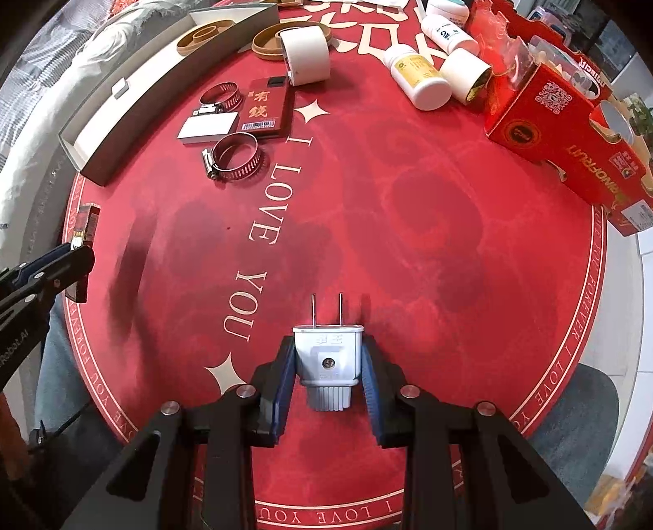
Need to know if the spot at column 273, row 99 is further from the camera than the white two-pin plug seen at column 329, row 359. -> Yes
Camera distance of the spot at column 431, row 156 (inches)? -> 6.2
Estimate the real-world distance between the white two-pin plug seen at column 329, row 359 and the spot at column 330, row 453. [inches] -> 2.8
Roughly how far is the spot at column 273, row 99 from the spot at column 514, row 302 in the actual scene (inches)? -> 8.8
